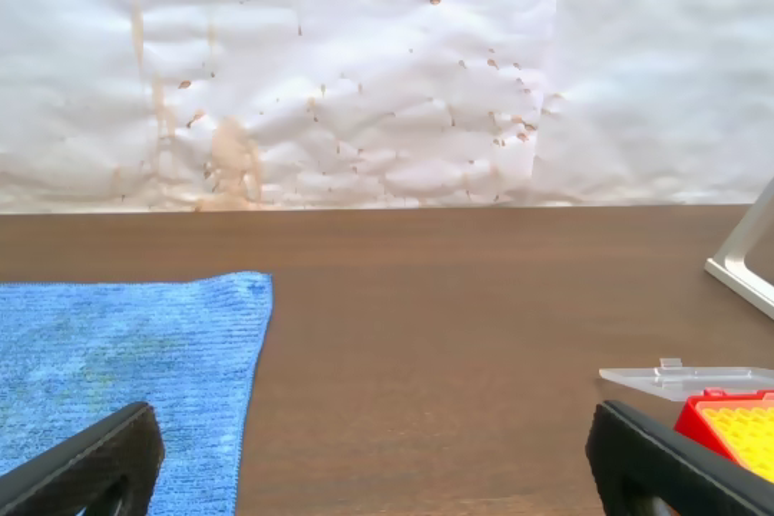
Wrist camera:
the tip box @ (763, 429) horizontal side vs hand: right
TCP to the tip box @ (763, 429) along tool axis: 11.9 centimetres
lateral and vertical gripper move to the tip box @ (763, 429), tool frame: 20.2 centimetres to the right and 11.3 centimetres down
